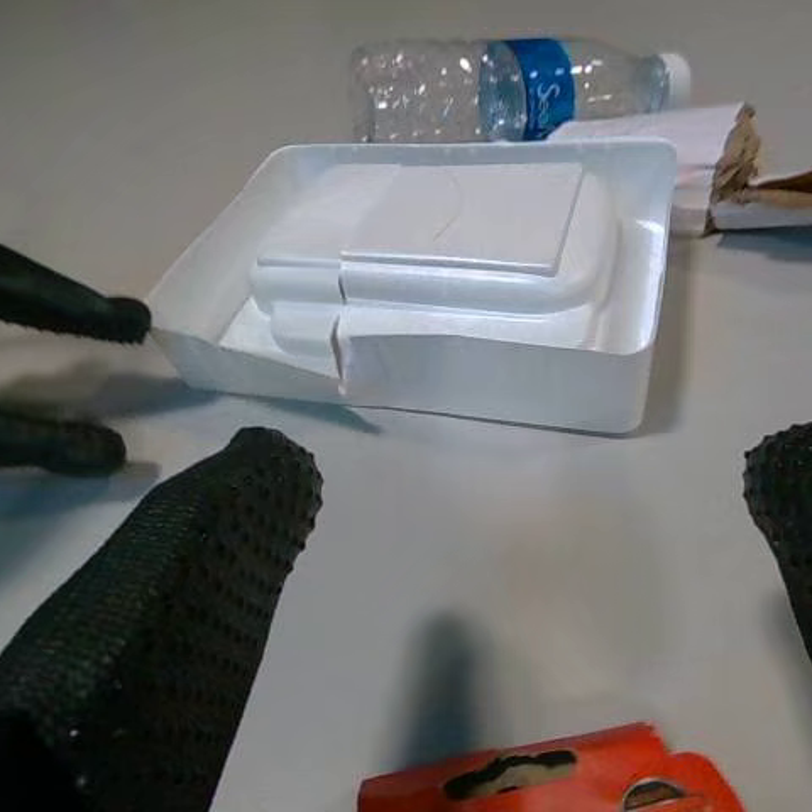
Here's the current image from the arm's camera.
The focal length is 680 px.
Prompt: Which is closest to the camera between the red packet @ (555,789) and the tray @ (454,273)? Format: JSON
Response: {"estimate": "red packet"}

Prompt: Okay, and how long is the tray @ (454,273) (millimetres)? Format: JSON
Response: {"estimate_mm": 147}

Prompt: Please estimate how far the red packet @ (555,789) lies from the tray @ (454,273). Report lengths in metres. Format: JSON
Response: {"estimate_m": 0.126}

